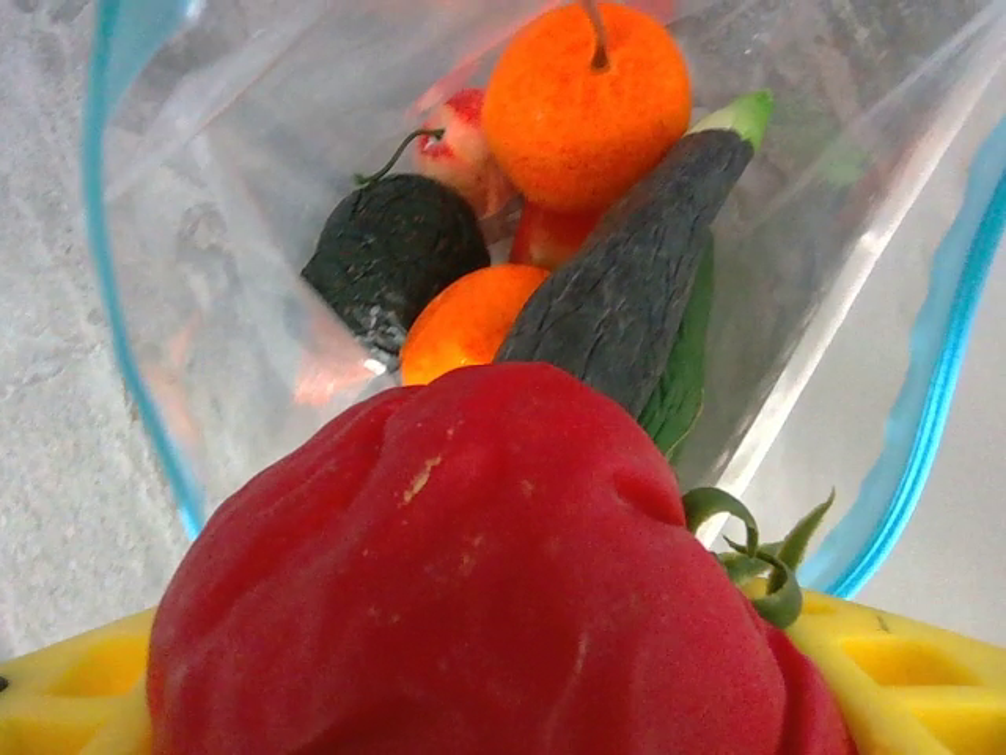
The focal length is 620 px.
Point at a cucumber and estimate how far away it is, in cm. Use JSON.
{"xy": [602, 321], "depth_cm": 14.2}
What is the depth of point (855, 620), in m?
0.07
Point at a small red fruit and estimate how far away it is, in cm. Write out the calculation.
Location: (459, 158)
Opposite edges: (442, 106), (477, 213)
Span in pixels = sqrt((477 - 442)**2 + (213 - 106)**2) = 113 px
Real span ~ 4.1 cm
Depth = focal length * real span / span in pixels = 620 * 4.1 / 113 = 22.5 cm
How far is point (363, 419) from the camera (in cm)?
7.5
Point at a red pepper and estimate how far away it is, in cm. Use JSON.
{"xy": [469, 573], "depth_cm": 5.8}
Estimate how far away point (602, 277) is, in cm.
14.7
